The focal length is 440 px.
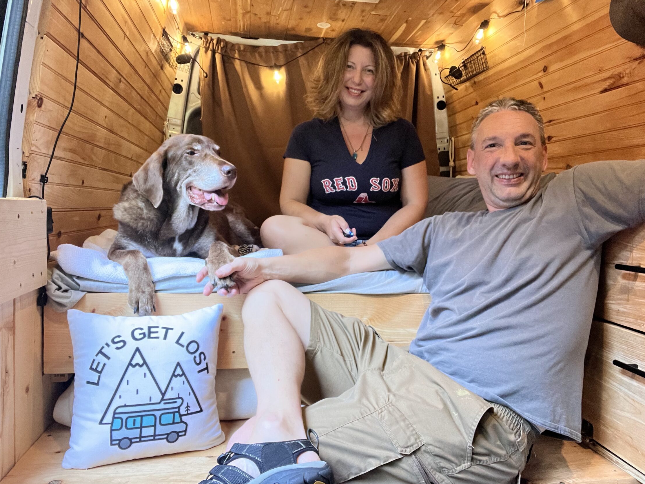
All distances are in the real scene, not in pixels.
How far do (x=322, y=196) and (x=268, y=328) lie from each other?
92 centimetres

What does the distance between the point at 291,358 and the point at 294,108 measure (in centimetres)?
271

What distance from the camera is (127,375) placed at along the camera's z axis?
4.18ft

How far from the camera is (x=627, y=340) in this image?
4.24ft

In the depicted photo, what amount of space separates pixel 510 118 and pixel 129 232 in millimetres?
1384

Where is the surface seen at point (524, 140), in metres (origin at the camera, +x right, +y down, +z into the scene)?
(0.64, -0.33, 1.39)

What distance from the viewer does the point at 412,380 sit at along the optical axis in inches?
46.8

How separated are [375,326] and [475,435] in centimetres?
59

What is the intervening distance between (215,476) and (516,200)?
1.13 metres

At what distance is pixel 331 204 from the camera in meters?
2.05

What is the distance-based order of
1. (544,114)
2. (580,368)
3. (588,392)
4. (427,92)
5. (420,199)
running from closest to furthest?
(580,368), (588,392), (420,199), (544,114), (427,92)

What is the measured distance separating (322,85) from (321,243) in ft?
2.85

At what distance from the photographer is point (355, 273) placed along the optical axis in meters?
1.59

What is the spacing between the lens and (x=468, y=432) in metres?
1.06

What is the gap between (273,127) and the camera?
3.49 meters

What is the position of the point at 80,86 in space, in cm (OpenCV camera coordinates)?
(-98, -63, 178)

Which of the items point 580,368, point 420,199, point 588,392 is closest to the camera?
point 580,368

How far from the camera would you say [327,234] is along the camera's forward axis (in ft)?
5.81

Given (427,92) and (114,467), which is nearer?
(114,467)

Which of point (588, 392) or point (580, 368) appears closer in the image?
point (580, 368)

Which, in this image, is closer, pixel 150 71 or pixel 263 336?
pixel 263 336

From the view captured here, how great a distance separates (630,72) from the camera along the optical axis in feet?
5.99

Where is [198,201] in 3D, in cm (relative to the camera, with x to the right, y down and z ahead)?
(-45, -15, 161)
